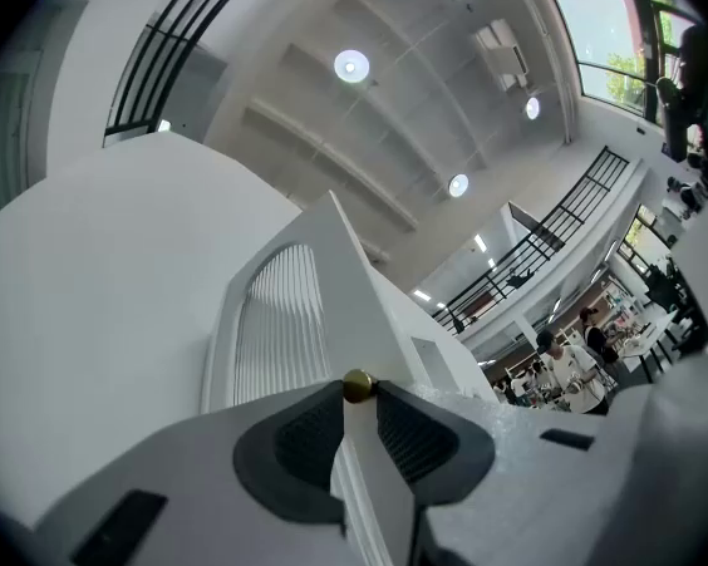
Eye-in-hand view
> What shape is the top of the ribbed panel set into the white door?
The top of the ribbed panel is a rounded arch.
> I'd like the distance from the camera to the spot at pixel (422,160).
About 4.32 m.
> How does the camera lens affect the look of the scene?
Strong wide-angle, fisheye-like distortion
> The spot at pixel (373,202) and the small brass knob at pixel (355,385): which one is nearer to the camera?
The small brass knob at pixel (355,385) is nearer the lens.
> What's the depth of the spot at pixel (502,224) in this frame?
The spot at pixel (502,224) sits about 4.92 m away.
> In terms of distance from the camera, does the spot at pixel (358,195) exceed the spot at pixel (462,338)? (Y/N)
Y.
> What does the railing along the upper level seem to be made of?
Dark painted metal
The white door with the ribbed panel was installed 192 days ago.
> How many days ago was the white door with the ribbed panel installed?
The white door was installed 192 days ago.
